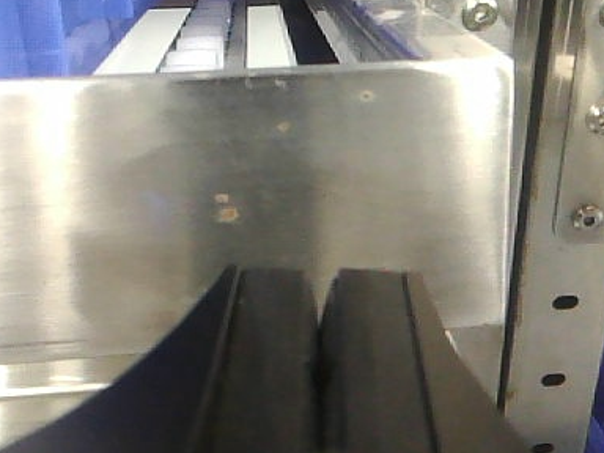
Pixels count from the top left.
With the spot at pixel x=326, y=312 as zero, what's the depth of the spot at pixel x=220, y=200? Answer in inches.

~3.5 inches

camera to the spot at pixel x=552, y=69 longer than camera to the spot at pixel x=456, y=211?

yes

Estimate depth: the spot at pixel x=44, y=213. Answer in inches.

~6.6 inches

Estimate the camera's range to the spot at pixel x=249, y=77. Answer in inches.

~6.9 inches

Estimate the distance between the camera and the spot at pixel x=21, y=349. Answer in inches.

~7.9 inches

